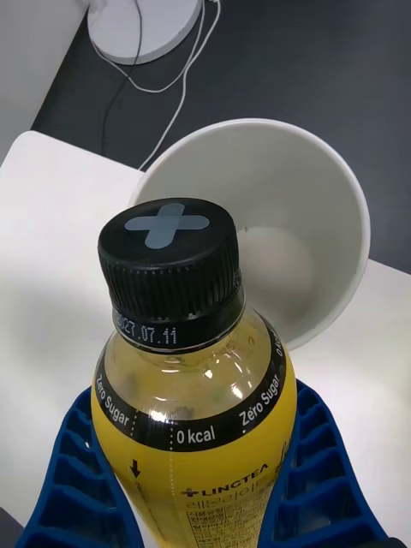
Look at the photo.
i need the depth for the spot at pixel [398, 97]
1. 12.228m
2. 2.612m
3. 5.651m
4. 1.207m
4. 1.207m
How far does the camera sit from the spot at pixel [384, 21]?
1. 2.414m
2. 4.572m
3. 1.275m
3. 1.275m
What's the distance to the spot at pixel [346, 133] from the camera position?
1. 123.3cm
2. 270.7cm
1. 123.3cm
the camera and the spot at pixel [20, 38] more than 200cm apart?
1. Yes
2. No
2. No
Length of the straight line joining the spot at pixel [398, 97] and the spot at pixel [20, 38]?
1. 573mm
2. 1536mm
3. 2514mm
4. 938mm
2. 1536mm
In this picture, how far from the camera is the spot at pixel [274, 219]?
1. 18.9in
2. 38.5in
1. 18.9in
